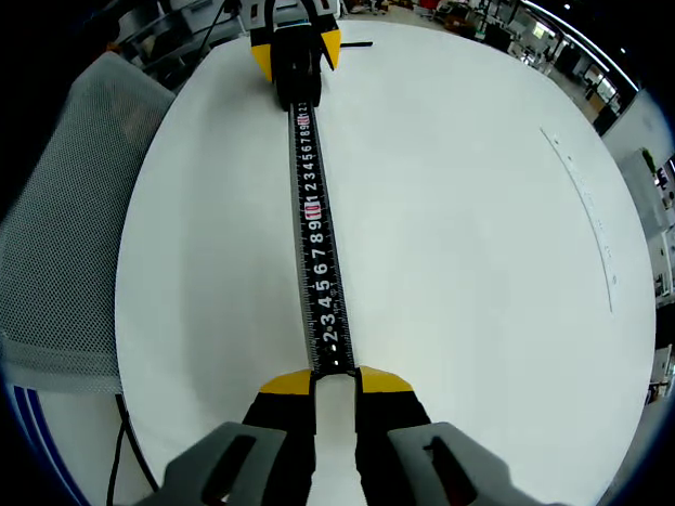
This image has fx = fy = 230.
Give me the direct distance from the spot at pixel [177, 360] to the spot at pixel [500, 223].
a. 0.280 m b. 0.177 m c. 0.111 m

a

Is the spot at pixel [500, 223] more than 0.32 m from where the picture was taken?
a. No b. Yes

a

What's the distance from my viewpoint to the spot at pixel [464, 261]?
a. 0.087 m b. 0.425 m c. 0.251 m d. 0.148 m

d

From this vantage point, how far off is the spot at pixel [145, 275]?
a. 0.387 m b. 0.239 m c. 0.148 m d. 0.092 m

c

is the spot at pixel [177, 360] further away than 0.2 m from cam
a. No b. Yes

a

